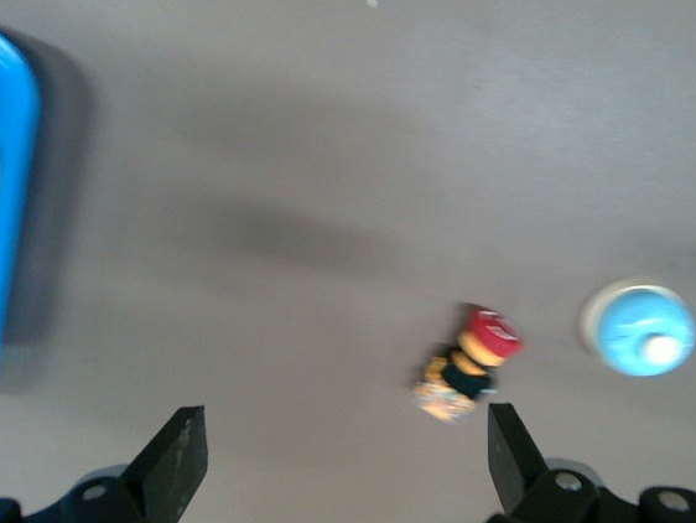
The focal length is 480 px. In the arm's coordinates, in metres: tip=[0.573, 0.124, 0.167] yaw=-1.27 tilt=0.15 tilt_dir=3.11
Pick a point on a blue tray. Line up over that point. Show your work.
Blue tray: pixel (8, 87)
Going straight down, the gripper lands at: (371, 262)
Error right in the image ≈ -0.206 m
Error up in the image ≈ 0.116 m
Image right, in the arm's axes = (cos(yaw), sin(yaw)) = (cos(-1.27), sin(-1.27)) = (0.296, -0.955)
Image up, in the arm's axes = (-sin(yaw), cos(yaw)) = (0.955, 0.296)
Move = error right × image right + error up × image up = -0.206 × (0.296, -0.955) + 0.116 × (0.955, 0.296) = (0.050, 0.231) m
Target = tip + move = (0.573, 0.124) + (0.050, 0.231) = (0.623, 0.355) m
Length of the move = √(0.050² + 0.231²) = 0.236 m
Lined up to begin with (within 0.02 m)? 0.236 ≥ 0.02, so no
